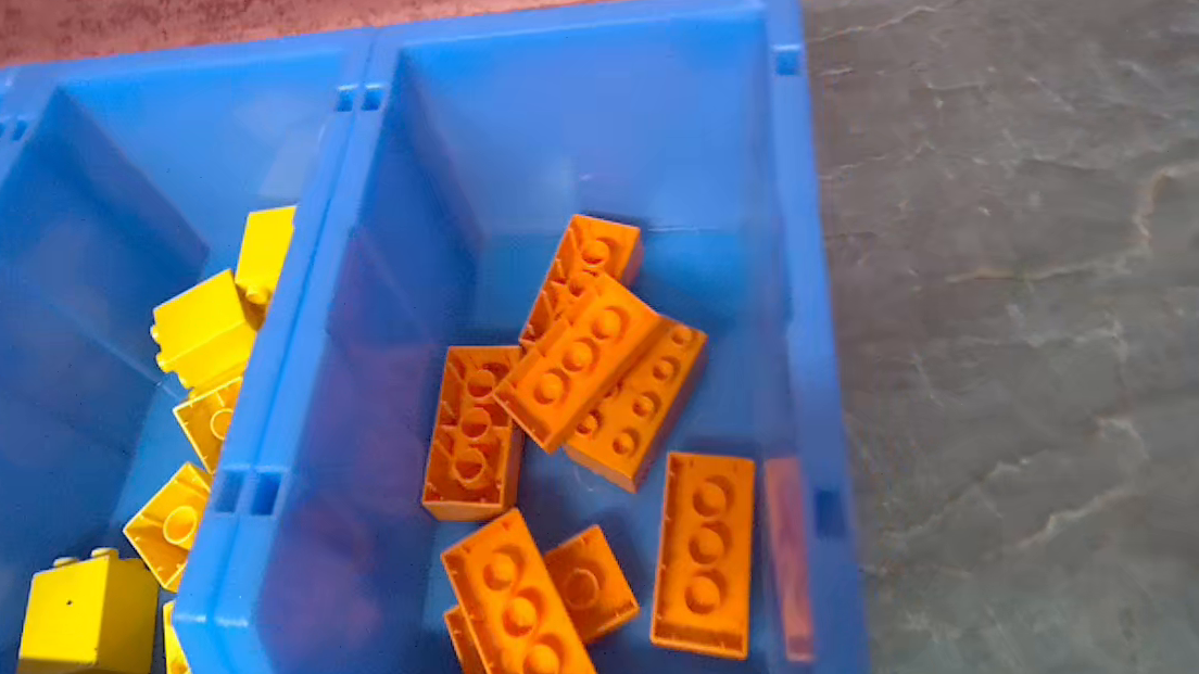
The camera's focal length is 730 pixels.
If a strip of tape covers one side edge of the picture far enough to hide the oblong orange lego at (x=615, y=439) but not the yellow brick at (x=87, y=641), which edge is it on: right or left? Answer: right
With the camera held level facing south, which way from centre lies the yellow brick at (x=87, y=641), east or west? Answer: east
